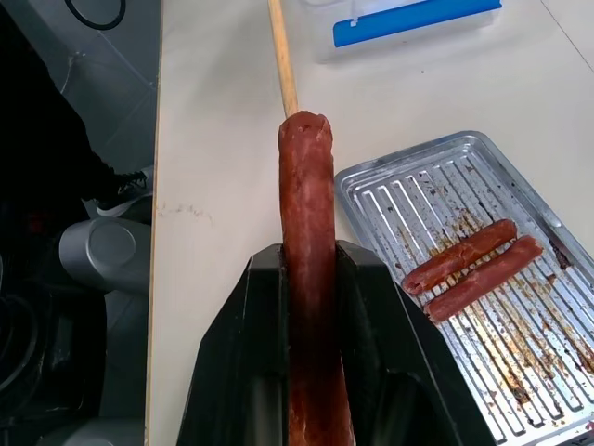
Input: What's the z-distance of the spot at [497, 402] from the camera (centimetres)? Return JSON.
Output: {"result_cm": 22.0}
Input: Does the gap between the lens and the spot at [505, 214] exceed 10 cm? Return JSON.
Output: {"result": true}
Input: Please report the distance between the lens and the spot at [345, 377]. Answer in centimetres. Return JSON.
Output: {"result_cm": 7.9}
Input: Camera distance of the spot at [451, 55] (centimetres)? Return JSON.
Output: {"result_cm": 35.5}
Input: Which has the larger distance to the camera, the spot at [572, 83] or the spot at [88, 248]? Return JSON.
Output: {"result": "spot at [88, 248]"}
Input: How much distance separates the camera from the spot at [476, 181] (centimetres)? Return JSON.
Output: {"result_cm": 28.5}
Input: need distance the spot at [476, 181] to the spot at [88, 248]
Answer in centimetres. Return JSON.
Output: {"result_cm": 39.9}
